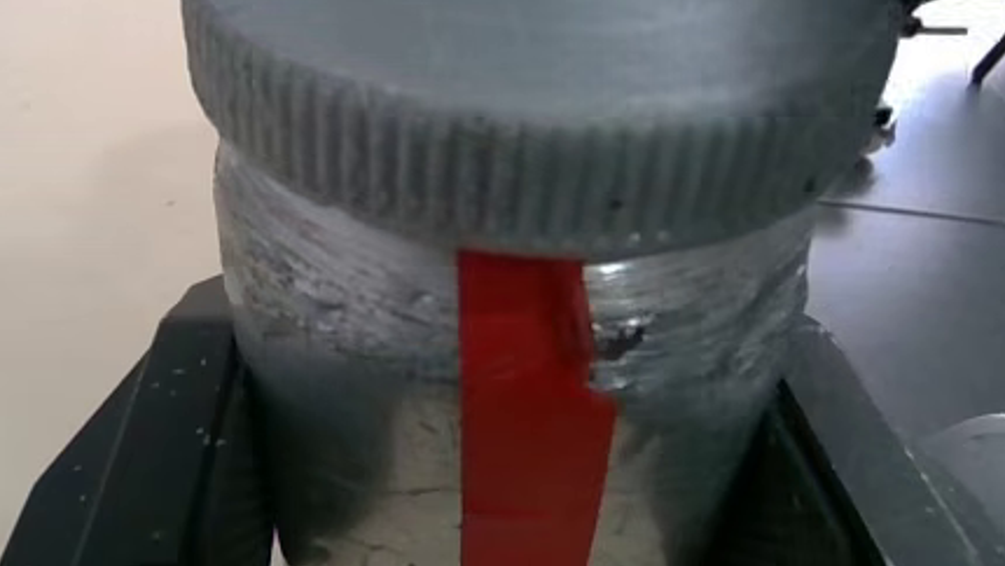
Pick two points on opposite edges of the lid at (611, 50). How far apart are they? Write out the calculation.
True size ≈ 4.6 cm
Opposite edges: (186, 19), (887, 71)
Size in pixels = √((887 − 186)² + (71 − 19)²) = 703 px
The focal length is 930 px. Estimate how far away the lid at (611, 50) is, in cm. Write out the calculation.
Distance = focal length × true size ÷ size in pixels = 930 × 4.6 ÷ 703 = 6.1 cm
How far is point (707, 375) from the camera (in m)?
0.061
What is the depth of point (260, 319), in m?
0.067
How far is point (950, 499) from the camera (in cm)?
6.2
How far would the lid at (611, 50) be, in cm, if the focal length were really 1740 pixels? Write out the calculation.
Distance = focal length × true size ÷ size in pixels = 1740 × 4.6 ÷ 703 = 11.4 cm
